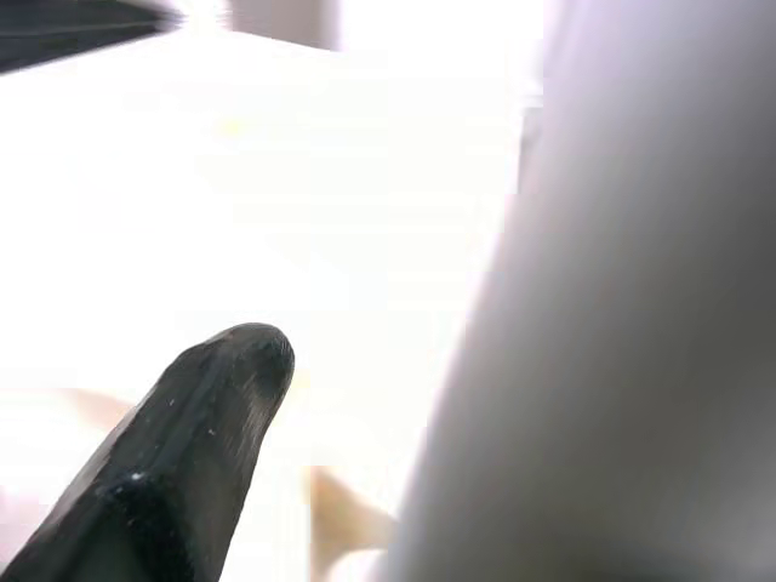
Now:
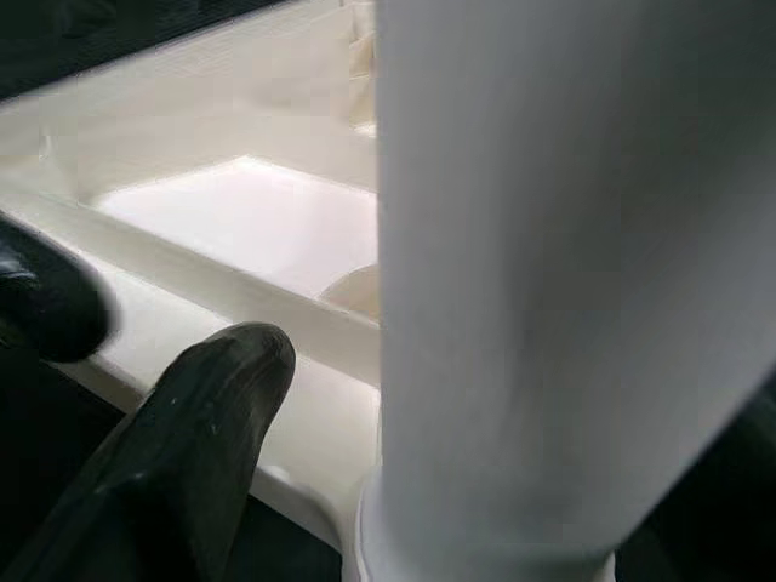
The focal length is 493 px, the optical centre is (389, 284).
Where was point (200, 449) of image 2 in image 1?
on the gripper
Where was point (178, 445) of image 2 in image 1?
on the gripper
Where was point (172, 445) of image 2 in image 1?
on the gripper
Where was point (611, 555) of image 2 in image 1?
out of view
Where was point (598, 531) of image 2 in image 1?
out of view
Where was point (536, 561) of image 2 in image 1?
out of view
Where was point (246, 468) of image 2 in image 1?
on the gripper
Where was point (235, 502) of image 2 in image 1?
on the gripper
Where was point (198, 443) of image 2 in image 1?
on the gripper
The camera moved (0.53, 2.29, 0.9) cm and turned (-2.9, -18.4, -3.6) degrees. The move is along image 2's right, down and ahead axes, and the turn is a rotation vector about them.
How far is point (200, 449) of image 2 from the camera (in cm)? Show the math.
Same point in image 1: it moves with the camera, so can't triangulate
Estimated depth: about 6.1 cm
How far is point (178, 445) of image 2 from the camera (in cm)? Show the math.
Same point in image 1: it moves with the camera, so can't triangulate
Estimated depth: about 5.9 cm
